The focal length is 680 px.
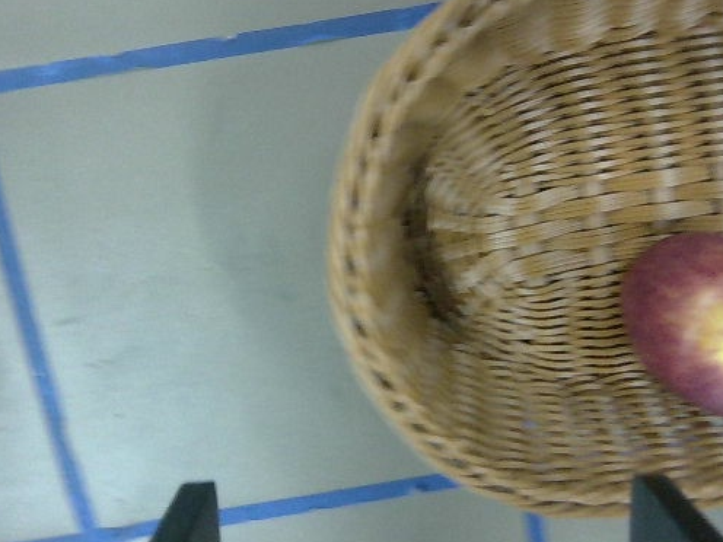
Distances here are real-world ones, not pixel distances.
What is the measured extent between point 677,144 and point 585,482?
164 millimetres

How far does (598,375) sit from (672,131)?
125 millimetres

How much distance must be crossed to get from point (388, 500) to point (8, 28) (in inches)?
11.84

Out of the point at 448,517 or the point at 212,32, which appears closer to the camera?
the point at 212,32

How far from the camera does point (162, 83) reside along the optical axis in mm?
319

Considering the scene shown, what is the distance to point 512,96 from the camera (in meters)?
0.317

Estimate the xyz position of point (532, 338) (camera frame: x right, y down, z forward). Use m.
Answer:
(0.086, 0.034, 0.340)

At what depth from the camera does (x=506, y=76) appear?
312mm

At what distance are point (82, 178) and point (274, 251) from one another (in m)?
0.098

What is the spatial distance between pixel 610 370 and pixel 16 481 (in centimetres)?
31.3

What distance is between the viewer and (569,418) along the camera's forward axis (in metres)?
0.326

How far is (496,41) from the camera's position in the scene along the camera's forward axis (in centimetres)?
28.2

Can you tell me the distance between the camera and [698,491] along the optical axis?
0.303 m

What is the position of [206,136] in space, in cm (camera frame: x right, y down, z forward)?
(-7.4, -6.5, 32.4)

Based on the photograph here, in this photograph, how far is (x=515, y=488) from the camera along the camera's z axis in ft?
0.967

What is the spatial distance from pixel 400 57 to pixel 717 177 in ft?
0.586

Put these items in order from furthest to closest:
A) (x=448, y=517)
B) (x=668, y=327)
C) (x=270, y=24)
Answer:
(x=448, y=517), (x=270, y=24), (x=668, y=327)

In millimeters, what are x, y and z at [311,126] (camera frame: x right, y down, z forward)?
(-24, -70, 324)

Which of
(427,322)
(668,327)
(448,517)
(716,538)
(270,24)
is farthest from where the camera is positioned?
(448,517)

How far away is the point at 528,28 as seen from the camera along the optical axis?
11.08 inches

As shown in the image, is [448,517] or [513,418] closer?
[513,418]

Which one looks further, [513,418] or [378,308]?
[513,418]

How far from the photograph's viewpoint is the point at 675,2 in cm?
28.9
